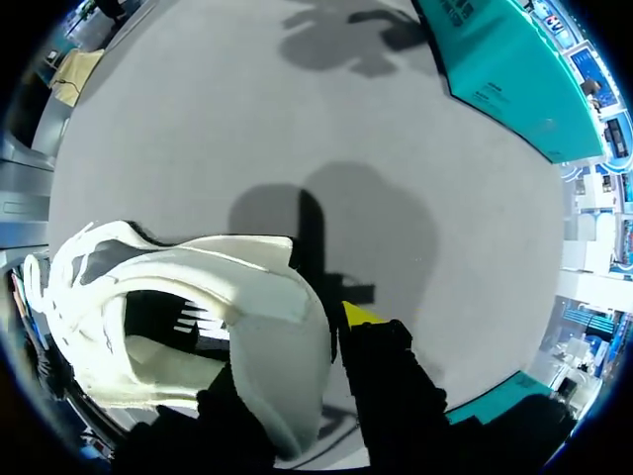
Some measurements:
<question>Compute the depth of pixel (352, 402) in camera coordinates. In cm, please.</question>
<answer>approximately 15.7cm</answer>
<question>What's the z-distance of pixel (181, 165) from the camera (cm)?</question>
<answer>approximately 14.2cm</answer>
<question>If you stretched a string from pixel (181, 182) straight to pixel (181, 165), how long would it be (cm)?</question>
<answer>approximately 1.5cm</answer>
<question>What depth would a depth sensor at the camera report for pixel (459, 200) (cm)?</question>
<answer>approximately 16.3cm</answer>
